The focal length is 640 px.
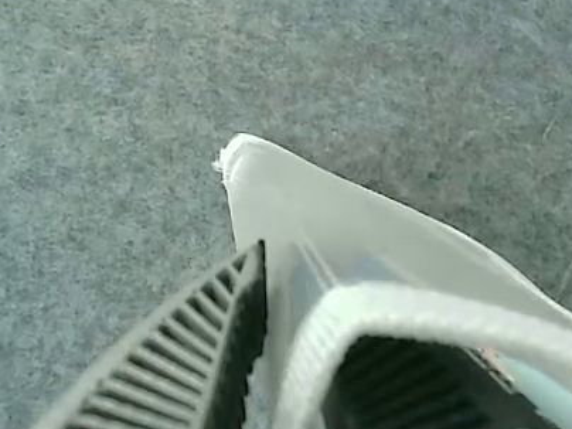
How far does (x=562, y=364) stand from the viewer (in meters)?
0.100

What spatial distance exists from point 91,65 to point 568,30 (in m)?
0.237

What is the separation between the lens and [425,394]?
93mm

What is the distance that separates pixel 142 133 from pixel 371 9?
12.7 centimetres

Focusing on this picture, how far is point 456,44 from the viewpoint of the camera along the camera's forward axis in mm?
310

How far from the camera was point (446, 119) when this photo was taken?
0.300 meters

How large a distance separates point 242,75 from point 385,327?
0.221 m

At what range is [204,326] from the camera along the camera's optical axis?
0.361 feet

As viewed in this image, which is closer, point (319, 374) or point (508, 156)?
point (319, 374)

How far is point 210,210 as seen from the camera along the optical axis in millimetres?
283

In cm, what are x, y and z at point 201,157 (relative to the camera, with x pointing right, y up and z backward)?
(-3.7, 2.5, -28.8)

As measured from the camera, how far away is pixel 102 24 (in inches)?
11.89

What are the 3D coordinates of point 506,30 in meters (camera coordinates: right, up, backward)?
(0.112, 0.094, -0.315)

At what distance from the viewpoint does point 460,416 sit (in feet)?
0.288

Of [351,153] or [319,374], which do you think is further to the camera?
[351,153]

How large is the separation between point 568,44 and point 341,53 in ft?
0.390
